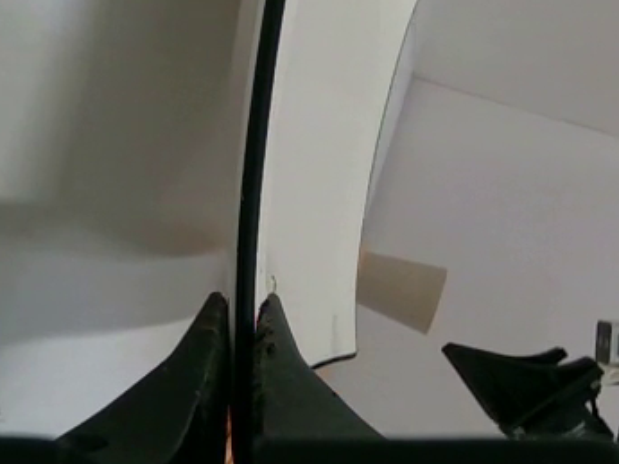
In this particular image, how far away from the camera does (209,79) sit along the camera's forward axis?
7.90 inches

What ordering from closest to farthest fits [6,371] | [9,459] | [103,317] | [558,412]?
[9,459] < [6,371] < [103,317] < [558,412]

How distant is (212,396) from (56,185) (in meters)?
0.063

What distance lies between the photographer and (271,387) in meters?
0.094

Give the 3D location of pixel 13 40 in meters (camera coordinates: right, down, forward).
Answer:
(-0.046, -0.030, 0.107)

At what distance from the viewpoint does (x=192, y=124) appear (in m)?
0.200

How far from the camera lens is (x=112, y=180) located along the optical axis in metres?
0.159

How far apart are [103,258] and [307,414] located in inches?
3.86

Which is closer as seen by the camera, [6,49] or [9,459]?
[9,459]

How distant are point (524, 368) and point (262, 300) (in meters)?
0.577

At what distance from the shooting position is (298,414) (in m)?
0.085

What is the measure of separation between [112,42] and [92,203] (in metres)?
0.036

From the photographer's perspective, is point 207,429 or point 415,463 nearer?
point 415,463

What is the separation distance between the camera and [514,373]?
66.3cm

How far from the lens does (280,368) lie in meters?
0.103

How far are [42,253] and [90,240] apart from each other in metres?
0.021

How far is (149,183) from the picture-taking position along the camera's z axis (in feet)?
0.596

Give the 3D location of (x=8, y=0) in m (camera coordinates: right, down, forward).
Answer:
(-0.045, -0.035, 0.103)

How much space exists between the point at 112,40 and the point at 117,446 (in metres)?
0.091

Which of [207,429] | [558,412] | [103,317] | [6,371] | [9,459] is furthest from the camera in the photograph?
[558,412]

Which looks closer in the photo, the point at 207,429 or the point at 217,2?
the point at 207,429

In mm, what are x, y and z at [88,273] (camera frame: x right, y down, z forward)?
(-52, 10, 162)

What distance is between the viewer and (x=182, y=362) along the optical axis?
10.4cm
